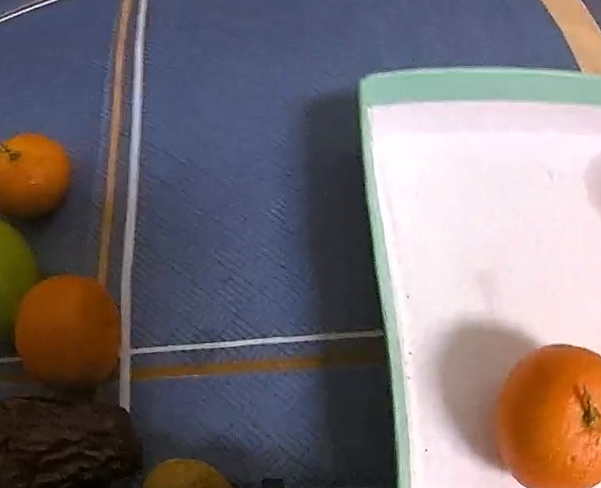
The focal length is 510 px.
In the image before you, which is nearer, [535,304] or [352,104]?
[535,304]

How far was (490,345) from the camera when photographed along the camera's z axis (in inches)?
5.53

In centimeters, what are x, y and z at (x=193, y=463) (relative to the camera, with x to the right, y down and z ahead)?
(-2.7, 5.6, 11.9)

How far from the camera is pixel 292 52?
203 mm

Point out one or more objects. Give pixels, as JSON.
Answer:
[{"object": "white tray", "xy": [383, 197]}]

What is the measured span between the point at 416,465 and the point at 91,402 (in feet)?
0.312

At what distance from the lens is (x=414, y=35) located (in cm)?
20.1

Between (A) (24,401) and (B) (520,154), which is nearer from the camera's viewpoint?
(A) (24,401)

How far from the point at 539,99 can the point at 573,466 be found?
0.399ft

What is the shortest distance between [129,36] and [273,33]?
0.071m

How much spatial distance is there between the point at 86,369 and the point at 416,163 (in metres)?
0.127

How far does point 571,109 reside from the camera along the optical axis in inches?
6.50

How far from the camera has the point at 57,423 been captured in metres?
0.120

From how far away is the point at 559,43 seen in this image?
0.639 feet

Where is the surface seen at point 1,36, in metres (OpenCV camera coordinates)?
(-0.169, -0.140, 0.252)

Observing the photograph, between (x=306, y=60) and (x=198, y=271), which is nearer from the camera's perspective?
(x=198, y=271)

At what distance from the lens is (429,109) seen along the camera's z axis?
0.165 m

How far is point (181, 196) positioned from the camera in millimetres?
176
